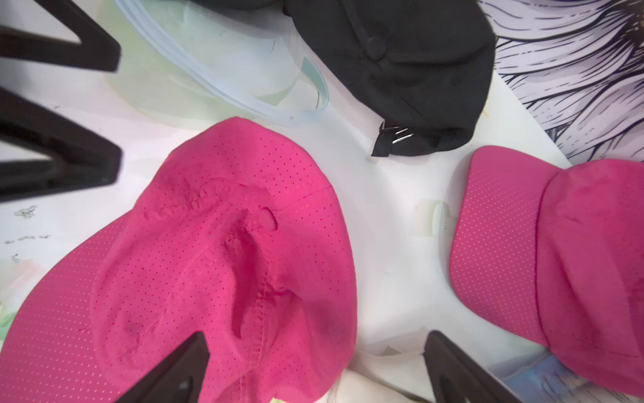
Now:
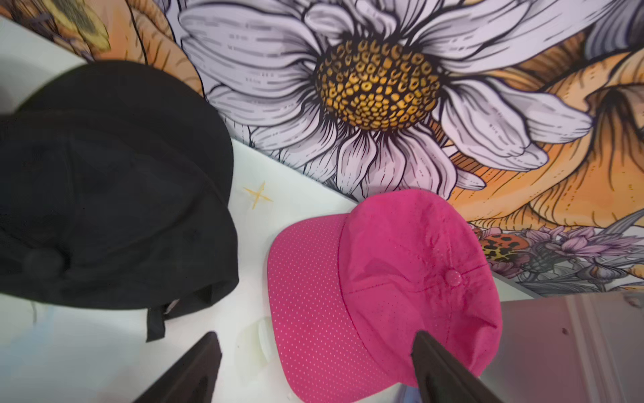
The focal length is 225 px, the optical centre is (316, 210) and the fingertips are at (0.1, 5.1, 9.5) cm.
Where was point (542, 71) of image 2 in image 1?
out of view
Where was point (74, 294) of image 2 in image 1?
[373, 83]
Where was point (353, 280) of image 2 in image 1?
[560, 215]
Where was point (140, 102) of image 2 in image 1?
out of view
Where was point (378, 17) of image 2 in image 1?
out of view
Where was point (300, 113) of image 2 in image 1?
[589, 25]
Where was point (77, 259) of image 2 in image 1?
[388, 56]
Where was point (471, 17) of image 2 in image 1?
out of view
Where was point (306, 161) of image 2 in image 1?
[539, 96]
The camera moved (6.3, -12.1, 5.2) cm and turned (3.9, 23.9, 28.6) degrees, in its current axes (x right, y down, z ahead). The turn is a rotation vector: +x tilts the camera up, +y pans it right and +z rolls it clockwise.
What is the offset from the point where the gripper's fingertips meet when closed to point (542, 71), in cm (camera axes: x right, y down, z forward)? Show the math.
Same point in image 1: out of view, so can't triangulate
Depth by eye ≈ 15.5 cm
Right of the camera ≈ 15.6 cm
Down from the camera ≈ -9.0 cm
Offset = (right, down, depth) − fingertips = (15.6, -9.0, 15.5) − (0.1, 5.1, 9.5) = (15.5, -14.1, 6.0) cm
Between the fingers? no
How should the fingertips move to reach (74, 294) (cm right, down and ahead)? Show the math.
Same point in image 1: (373, 83)
Lens distortion: small, but non-square pixels can throw off triangulation
Depth by eye ≈ 13.2 cm
Right of the camera ≈ -14.2 cm
Down from the camera ≈ 4.5 cm
Offset = (right, down, depth) − fingertips = (-14.2, 4.5, 13.2) − (0.1, 5.1, 9.5) = (-14.3, -0.6, 3.7) cm
Between the fingers? no
